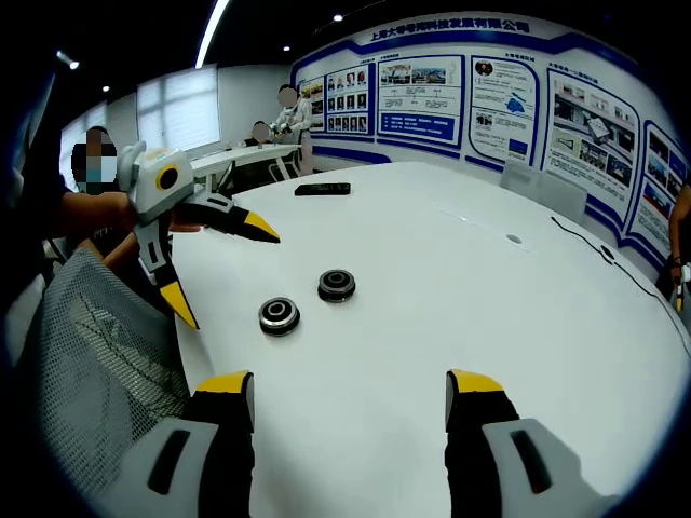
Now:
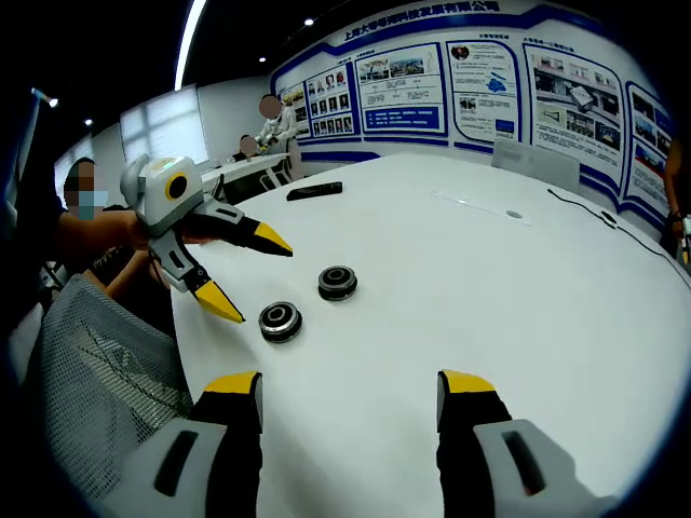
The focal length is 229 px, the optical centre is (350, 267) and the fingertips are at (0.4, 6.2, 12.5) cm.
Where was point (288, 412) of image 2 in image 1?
[281, 407]
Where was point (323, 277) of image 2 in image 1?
[323, 279]
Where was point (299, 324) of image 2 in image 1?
[297, 321]
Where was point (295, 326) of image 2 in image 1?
[293, 323]
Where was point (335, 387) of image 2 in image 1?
[326, 386]
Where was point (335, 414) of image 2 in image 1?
[325, 413]
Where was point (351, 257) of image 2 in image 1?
[352, 261]
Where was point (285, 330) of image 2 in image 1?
[283, 325]
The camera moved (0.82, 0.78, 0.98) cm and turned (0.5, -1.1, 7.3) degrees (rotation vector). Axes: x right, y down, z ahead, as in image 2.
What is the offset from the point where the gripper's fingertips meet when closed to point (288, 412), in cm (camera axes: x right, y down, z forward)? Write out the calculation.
Match in image 1: (281, 407)
Lens distortion: significant, but it mostly cancels in the depth
Without the rotation = (281, 407) rotated by (-0.5, 1.1, -7.3) degrees = (304, 416)
Disparity in x = 304 - 288 = 16 px
Pixels from centre = 304 - 350 = -46 px
Depth = (focal length * move right - pixels from centre * move ahead) / disparity = (229 * 0.82 - (-46) * 0.98) / 16 = (187.78 - (-45.08)) / 16 = 232.86 / 16 = 14.6 cm
Right of the camera ~ -4.7 cm
Down from the camera ~ 11.2 cm
Offset = (right, down, depth) - fingertips = (-4.7, 11.2, 14.6) - (0.4, 6.2, 12.5) = (-5.1, 5.0, 2.1) cm
Is that point where the fingertips would close? no
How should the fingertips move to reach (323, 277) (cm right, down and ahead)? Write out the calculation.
Match in image 1: (323, 279)
Lens distortion: small
Without the rotation = (323, 279) rotated by (-0.5, 1.1, -7.3) degrees = (329, 284)
Disparity in y = 284 - 277 = 7 px, too small to triangulate
Depth by eye ~ 25.7 cm
Right of the camera = (x - centre x) * depth / focal length = (323 - 350) * 25.7 / 229 = -3.0 cm
Down from the camera = (y - centre y) * depth / focal length = (277 - 267) * 25.7 / 229 = 1.1 cm
Offset = (right, down, depth) - fingertips = (-3.0, 1.1, 25.7) - (0.4, 6.2, 12.5) = (-3.4, -5.1, 13.2) cm
Is that point where the fingertips would close? no
